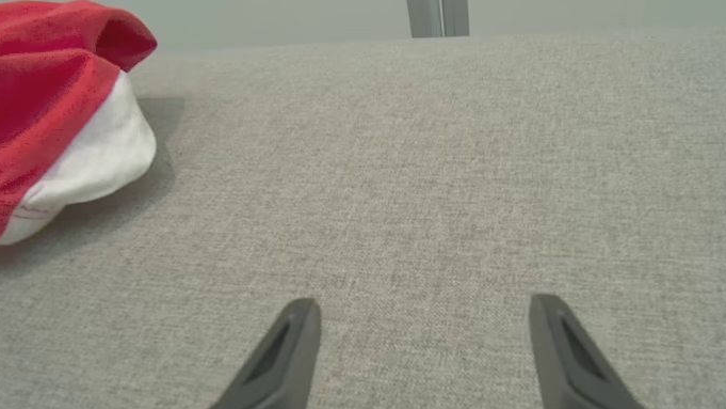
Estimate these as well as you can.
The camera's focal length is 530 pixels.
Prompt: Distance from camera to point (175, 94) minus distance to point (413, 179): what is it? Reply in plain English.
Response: 11.8 centimeters farther.

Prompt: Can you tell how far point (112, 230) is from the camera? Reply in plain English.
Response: It's about 21.4 centimeters away.

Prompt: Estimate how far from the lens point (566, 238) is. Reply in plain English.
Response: 16.4 centimeters.

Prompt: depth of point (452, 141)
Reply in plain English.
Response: It's about 22.1 centimeters away.

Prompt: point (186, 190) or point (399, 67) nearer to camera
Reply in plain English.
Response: Point (186, 190).

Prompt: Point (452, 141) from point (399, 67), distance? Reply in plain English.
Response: That's roughly 9.5 centimeters.

